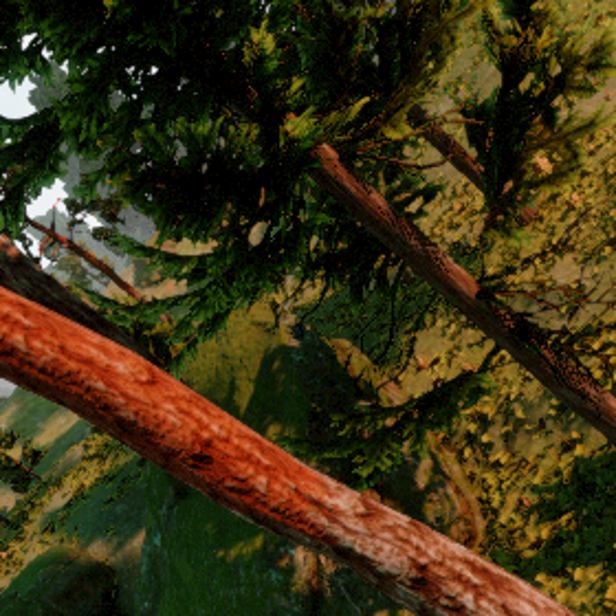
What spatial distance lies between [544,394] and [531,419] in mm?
624

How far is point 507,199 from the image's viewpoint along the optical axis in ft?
35.2

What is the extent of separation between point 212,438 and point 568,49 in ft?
25.5

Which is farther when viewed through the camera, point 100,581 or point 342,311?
point 342,311

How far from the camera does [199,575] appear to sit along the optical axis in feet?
47.9

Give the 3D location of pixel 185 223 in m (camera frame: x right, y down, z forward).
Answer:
(-1.29, -0.79, 7.53)

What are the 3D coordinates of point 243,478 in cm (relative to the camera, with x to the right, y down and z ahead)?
(-44, 116, 459)

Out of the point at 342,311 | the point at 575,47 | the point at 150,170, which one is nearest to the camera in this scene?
the point at 150,170

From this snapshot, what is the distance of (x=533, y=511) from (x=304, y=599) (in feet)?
16.2

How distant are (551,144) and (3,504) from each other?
4153 cm

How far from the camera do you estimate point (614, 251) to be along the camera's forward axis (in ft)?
61.0

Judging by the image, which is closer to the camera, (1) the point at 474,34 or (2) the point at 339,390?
(2) the point at 339,390

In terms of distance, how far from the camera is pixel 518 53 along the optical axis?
10.2m

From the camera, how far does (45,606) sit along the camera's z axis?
58.6 feet

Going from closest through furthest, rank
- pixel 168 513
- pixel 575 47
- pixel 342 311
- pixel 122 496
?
pixel 575 47 → pixel 168 513 → pixel 122 496 → pixel 342 311

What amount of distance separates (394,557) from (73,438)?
152 feet

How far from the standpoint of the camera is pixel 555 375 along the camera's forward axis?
10293 millimetres

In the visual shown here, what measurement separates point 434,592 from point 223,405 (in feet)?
39.6

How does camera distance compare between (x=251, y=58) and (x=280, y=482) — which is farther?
(x=251, y=58)

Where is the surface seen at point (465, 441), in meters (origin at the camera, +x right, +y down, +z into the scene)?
(3.74, 3.32, 17.06)

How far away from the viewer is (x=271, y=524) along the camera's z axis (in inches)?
186

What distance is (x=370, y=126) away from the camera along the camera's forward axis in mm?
11055

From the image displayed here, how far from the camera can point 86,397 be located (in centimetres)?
447
